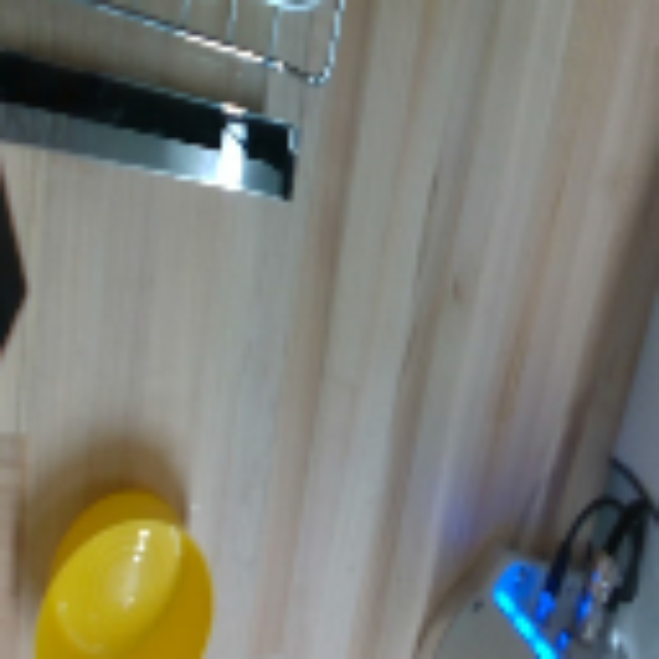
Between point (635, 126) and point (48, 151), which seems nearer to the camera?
point (48, 151)

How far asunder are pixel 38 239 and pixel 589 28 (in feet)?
1.350

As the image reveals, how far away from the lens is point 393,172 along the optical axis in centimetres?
46.0

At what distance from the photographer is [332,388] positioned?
486 mm

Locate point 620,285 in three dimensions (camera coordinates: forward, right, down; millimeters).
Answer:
(583, 264, -29)

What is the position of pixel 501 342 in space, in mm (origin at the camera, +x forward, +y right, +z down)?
(547, 147, 9)

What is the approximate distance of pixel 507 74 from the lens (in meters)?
0.478

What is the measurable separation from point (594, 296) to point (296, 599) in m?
0.329

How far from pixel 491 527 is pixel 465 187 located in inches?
9.96

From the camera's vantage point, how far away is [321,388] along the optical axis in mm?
482

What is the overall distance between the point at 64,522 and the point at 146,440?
66mm

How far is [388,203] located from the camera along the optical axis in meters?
0.465

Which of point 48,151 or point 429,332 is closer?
point 48,151

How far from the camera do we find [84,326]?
397mm

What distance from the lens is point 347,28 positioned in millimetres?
424

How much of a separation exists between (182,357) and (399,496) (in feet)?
0.706

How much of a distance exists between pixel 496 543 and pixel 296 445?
238 millimetres

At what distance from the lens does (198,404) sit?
442 mm

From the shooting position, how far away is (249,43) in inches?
15.84

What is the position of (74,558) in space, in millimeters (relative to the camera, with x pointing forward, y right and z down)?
(411, -164, 111)

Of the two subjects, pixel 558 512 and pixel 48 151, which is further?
pixel 558 512
